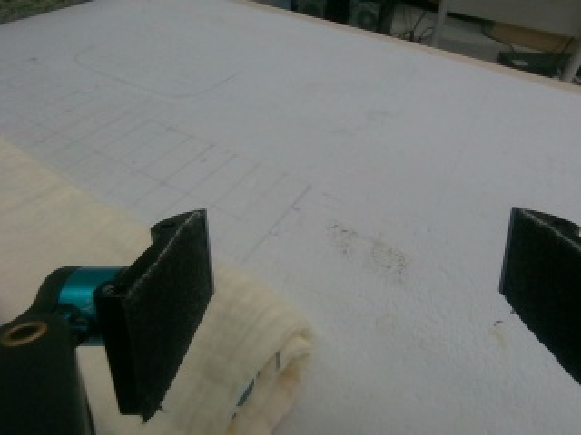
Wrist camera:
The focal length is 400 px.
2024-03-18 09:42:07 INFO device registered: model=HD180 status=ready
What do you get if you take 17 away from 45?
28

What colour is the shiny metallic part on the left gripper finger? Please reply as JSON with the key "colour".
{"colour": "teal"}

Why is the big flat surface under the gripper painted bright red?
It isn't red; it's pale grey or white.

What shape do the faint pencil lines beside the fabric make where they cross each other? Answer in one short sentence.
They form a grid of rough rectangles.

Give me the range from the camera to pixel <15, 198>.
Pixel <15, 198> sits about 0.21 m away.

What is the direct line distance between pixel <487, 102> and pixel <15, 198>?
Straight line: 0.35 m.

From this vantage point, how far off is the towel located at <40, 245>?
The depth is 0.18 m.

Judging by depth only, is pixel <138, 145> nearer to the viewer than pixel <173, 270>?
No

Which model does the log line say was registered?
HD180

